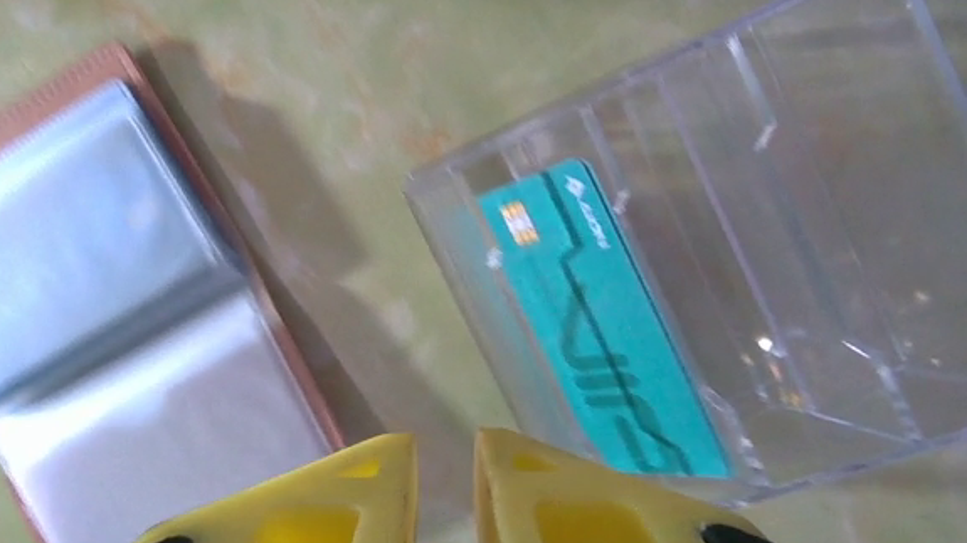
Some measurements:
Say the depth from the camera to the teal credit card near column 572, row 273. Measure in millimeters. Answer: Maybe 165 millimeters.
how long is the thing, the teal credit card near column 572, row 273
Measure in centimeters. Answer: Approximately 8.5 centimeters.
